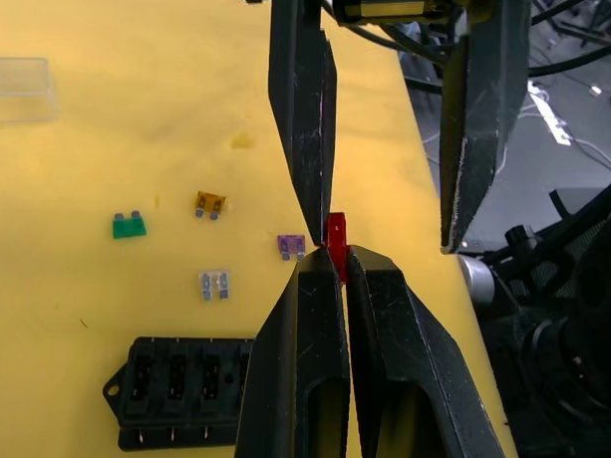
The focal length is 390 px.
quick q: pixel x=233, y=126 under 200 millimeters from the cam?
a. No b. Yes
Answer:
a
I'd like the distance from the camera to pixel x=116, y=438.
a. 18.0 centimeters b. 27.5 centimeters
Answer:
a
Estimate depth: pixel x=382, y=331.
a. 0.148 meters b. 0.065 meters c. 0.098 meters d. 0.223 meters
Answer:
b
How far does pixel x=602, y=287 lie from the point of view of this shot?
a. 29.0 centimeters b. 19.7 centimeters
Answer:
a
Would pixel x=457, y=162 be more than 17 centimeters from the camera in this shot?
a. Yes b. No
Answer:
b
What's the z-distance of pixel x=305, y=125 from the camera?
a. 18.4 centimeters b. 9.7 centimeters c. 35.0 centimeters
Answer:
b
